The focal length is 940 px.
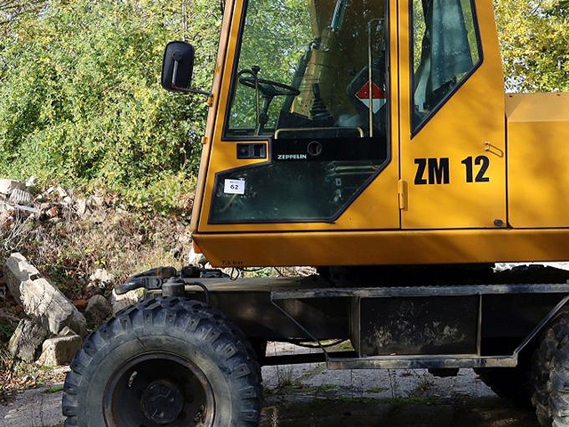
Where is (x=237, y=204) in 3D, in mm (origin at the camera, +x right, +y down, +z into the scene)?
(-233, -47, 4642)

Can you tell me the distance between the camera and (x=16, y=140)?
14281 millimetres

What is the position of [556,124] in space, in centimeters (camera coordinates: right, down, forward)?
(132, -44, 469)

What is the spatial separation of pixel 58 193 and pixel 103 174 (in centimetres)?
159

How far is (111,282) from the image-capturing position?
9747 mm

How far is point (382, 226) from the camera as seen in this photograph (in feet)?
15.3

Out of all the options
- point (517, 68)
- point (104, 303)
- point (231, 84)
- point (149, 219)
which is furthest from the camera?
point (517, 68)

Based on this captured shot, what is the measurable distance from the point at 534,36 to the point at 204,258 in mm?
18644

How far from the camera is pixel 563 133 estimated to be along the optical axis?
4687mm

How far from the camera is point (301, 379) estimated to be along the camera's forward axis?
24.4 feet

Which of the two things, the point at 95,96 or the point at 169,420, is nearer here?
the point at 169,420

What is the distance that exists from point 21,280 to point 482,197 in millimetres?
4969

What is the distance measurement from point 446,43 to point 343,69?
518mm

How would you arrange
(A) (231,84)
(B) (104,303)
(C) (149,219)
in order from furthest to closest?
(C) (149,219), (B) (104,303), (A) (231,84)

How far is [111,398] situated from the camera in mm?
4663

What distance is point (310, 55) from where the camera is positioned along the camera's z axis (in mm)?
4668

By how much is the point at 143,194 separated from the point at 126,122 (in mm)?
1084

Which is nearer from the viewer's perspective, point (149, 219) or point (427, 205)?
point (427, 205)

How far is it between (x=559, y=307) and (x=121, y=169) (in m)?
9.14

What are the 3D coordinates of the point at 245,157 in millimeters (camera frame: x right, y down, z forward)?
(-193, -279, 4617)

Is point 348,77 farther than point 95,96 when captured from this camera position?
No

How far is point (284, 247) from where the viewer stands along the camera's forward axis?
4665mm

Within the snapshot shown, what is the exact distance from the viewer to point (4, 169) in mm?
14061
